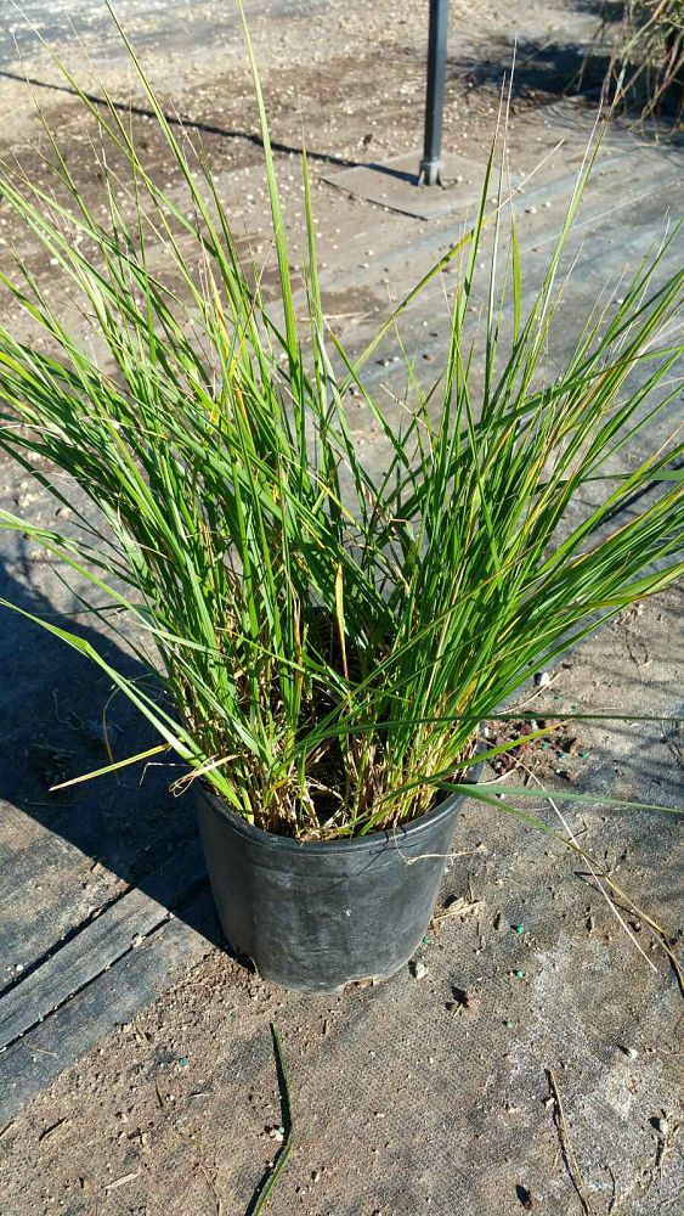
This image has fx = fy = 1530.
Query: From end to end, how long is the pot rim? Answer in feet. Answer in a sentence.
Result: The longest side of the pot rim is approximately 0.9 ft.
